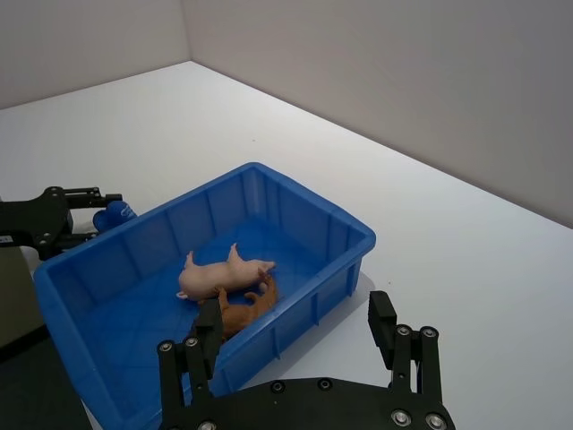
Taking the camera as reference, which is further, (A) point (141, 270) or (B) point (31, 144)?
(B) point (31, 144)

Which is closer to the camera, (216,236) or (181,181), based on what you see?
(216,236)

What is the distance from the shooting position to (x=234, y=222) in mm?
421

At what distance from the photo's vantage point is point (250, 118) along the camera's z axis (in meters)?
0.648

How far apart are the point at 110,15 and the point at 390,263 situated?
77.9 cm

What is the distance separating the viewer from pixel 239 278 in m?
0.337

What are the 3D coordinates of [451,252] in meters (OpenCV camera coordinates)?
(0.184, 0.041, 0.388)

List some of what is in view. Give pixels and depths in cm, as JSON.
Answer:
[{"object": "pig", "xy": [219, 273], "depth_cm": 33.6}]

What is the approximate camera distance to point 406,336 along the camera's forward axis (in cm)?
14.3

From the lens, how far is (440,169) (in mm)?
511

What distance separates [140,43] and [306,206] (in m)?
0.699

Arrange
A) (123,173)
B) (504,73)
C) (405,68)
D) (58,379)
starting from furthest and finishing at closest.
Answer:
(58,379) → (123,173) → (405,68) → (504,73)

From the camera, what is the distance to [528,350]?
299mm

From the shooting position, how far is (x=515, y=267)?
14.43 inches

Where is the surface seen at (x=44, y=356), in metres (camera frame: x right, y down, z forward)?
(-0.693, 0.406, 1.007)

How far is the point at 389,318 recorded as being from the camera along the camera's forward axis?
15.3 centimetres

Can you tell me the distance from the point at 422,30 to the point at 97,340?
19.83 inches

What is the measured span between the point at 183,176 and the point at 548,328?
0.465m
